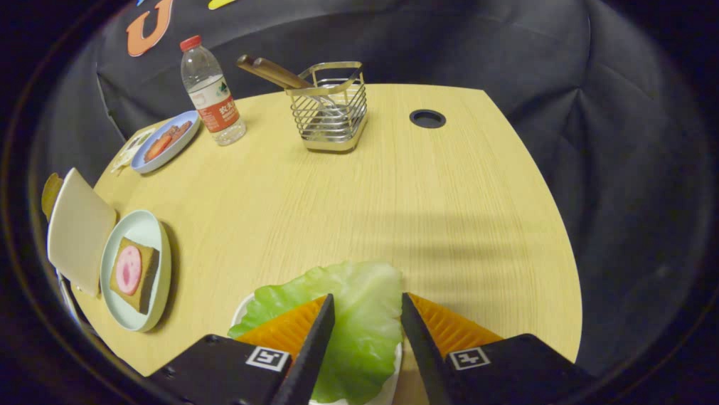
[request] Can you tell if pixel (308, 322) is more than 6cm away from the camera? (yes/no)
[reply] yes
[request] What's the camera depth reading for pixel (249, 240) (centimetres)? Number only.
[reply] 21.2
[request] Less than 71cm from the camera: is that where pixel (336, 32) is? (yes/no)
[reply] yes
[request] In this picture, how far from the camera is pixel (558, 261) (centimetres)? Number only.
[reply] 16.2
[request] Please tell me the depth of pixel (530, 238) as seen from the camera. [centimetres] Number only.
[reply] 18.6
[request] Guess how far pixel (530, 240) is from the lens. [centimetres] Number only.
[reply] 18.4
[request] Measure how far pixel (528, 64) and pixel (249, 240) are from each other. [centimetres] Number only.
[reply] 73.6
